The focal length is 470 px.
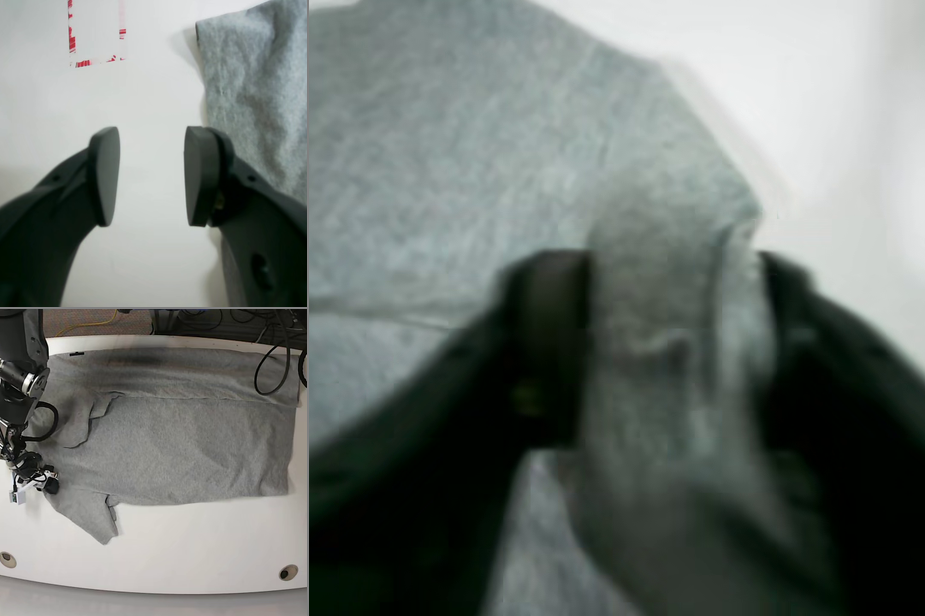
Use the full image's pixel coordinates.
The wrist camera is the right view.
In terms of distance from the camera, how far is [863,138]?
106mm

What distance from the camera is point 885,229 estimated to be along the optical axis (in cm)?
10.1

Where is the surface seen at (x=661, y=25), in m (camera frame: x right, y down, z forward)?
(0.014, -0.085, 0.140)

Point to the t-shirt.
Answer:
(418,170)

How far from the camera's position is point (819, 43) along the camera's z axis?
11.6 centimetres

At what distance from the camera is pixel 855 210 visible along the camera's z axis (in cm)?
10.5

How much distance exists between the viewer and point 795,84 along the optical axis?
11.7 cm

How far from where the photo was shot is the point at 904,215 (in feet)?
0.325

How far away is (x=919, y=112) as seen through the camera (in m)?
0.101

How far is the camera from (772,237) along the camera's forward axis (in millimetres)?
110
